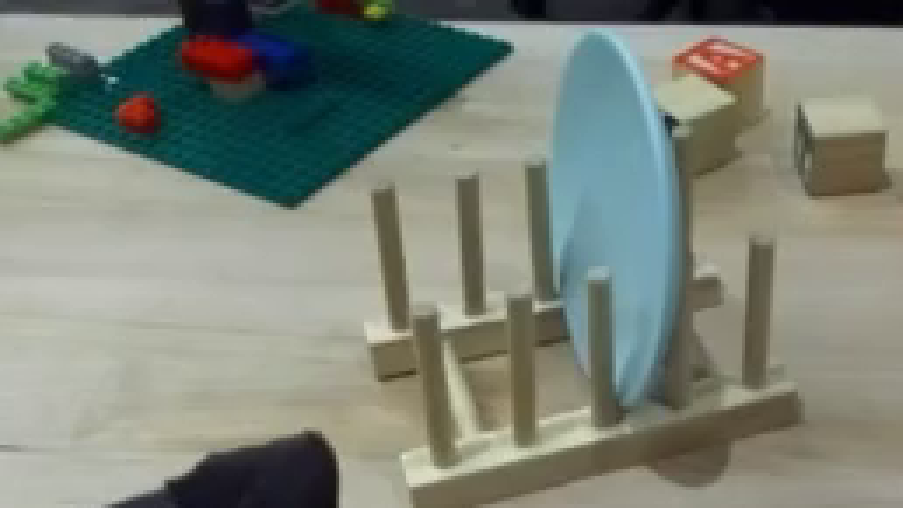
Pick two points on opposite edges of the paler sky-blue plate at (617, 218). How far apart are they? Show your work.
Real size ≈ 10.8 cm
Opposite edges: (609, 32), (626, 406)
Size in the image = √((626 − 609)² + (406 − 32)²) = 374 px
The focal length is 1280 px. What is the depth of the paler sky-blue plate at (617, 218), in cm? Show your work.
Distance from the camera = focal length × real size / size in the image = 1280 × 10.8 / 374 = 37.0 cm
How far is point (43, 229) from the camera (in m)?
0.51
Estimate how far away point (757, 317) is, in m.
0.39
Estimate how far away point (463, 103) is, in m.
0.58
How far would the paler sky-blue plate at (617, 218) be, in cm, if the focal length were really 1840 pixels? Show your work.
Distance from the camera = focal length × real size / size in the image = 1840 × 10.8 / 374 = 53.1 cm
